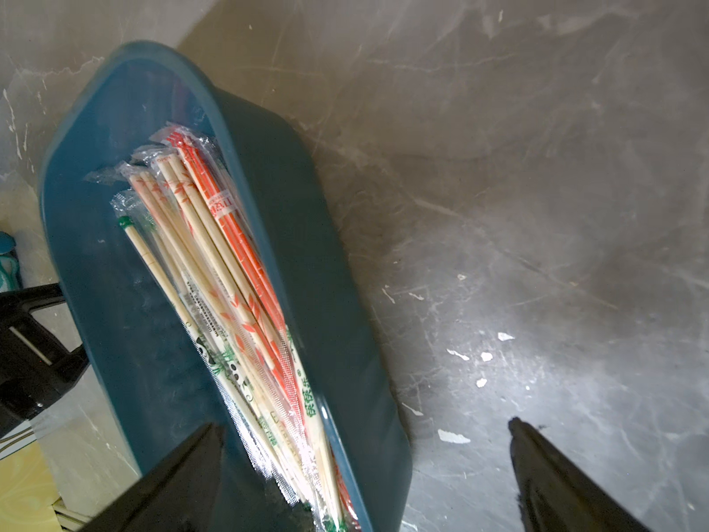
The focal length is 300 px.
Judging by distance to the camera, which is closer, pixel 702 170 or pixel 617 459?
pixel 702 170

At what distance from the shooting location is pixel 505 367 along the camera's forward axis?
0.138 m

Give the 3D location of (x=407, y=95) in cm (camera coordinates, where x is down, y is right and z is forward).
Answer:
(-7.1, 2.4, 13.3)

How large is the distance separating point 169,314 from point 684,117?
0.262 metres

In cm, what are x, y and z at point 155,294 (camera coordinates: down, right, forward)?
(1.7, -13.0, 19.5)

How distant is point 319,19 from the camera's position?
0.145m

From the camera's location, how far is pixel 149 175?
0.172m

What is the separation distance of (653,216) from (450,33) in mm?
99

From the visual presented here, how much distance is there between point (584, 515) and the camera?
0.057 m

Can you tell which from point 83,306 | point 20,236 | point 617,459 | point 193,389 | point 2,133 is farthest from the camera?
point 20,236

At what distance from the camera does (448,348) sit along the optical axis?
0.487 ft

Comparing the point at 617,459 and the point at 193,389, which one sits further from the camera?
the point at 193,389

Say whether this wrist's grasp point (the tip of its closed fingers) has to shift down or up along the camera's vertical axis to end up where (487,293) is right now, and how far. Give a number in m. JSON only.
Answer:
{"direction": "up", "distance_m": 0.039}

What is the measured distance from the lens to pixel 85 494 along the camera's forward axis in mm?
450

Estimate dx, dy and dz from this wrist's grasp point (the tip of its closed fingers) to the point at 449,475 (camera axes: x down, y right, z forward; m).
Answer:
(0.056, 0.052, 0.068)

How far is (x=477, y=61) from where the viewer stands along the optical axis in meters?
0.119

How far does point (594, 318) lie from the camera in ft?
0.392

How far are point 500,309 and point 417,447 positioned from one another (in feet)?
0.296

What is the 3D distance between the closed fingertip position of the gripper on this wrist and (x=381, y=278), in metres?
0.078

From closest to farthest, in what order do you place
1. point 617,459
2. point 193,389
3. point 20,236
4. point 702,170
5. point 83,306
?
point 702,170, point 617,459, point 83,306, point 193,389, point 20,236

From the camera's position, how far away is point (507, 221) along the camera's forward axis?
0.413 feet

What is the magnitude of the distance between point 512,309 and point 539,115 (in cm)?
7.3

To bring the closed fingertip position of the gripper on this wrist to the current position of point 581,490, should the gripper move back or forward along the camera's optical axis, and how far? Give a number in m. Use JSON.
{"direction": "back", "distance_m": 0.033}

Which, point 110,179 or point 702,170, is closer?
point 702,170

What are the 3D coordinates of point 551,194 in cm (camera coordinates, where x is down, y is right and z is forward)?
(-2.6, 7.7, 11.7)

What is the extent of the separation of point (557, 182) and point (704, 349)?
0.247 ft

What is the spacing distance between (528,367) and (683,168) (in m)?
0.087
